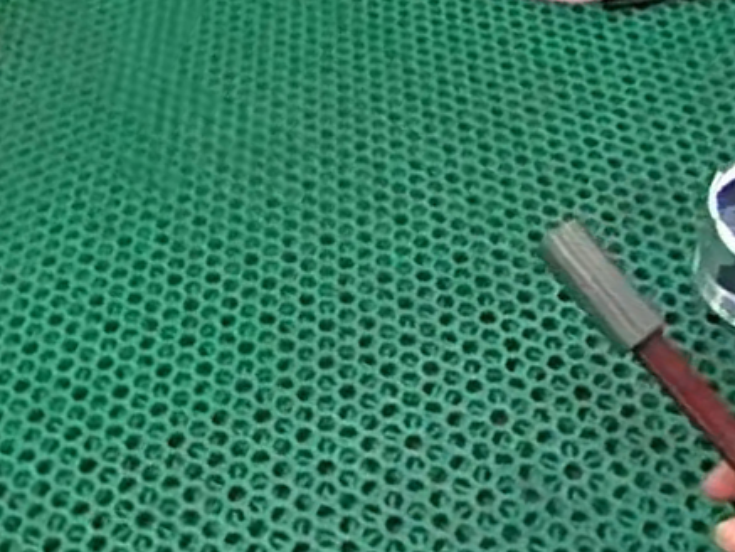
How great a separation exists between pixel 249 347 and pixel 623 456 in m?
0.19

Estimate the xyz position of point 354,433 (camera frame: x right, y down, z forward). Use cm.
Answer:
(-0.6, 7.4, 52.4)

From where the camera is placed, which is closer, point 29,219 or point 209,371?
point 209,371

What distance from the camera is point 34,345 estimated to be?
57.0 centimetres

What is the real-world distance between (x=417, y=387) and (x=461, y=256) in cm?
8.7

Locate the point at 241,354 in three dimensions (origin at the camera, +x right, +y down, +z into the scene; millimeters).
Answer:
(-64, 40, 558)

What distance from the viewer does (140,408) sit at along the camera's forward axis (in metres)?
0.54

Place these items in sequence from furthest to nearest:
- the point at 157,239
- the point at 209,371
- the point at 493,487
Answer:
the point at 157,239 → the point at 209,371 → the point at 493,487

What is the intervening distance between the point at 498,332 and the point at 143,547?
200mm

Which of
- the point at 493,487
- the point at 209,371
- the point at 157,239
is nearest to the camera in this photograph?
the point at 493,487

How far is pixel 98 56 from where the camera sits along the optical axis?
721mm

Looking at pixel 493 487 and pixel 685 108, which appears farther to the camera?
pixel 685 108

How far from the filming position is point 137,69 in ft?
2.33

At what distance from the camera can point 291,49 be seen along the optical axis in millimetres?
710

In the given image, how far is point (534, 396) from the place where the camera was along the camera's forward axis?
53.0 centimetres

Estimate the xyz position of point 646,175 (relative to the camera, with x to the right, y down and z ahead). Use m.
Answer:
(0.156, -0.056, 0.618)

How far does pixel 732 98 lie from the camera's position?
0.66 m

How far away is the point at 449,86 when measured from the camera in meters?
0.68

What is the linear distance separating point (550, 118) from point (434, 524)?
0.896 feet

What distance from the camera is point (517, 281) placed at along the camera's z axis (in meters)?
0.57

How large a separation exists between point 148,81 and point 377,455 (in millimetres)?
312

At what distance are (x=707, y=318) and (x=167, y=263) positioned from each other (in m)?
0.28
